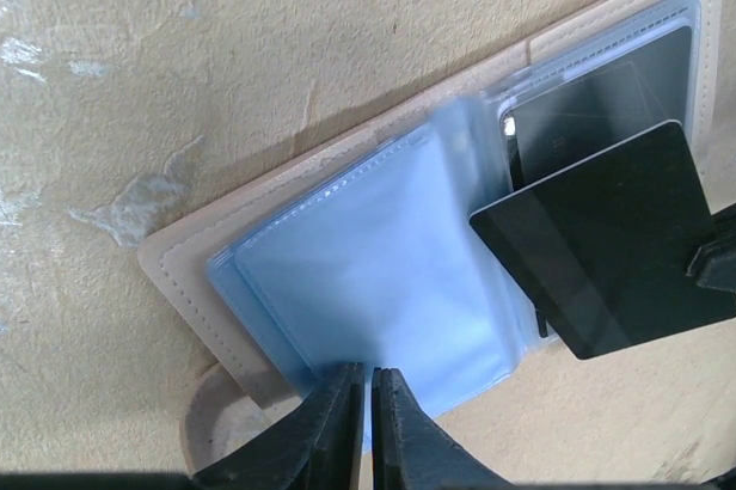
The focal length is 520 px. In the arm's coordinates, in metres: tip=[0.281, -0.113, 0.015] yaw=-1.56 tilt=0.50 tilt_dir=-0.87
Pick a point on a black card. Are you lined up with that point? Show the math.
Black card: pixel (595, 236)
Spot straight below the gripper: (362, 366)
Error right in the image ≈ 0.062 m
Error up in the image ≈ 0.038 m
Image right, in the arm's axes = (cos(yaw), sin(yaw)) = (cos(-1.56), sin(-1.56)) = (0.011, -1.000)
Image up, in the arm's axes = (-sin(yaw), cos(yaw)) = (1.000, 0.011)
Move = error right · image right + error up · image up = 0.062 · (0.011, -1.000) + 0.038 · (1.000, 0.011) = (0.039, -0.062) m
Target = tip + move = (0.281, -0.113) + (0.039, -0.062) = (0.320, -0.175) m
Distance to move = √(0.039² + (-0.062)²) = 0.073 m
Lined up (within 0.02 m)? 0.073 ≥ 0.02, so no
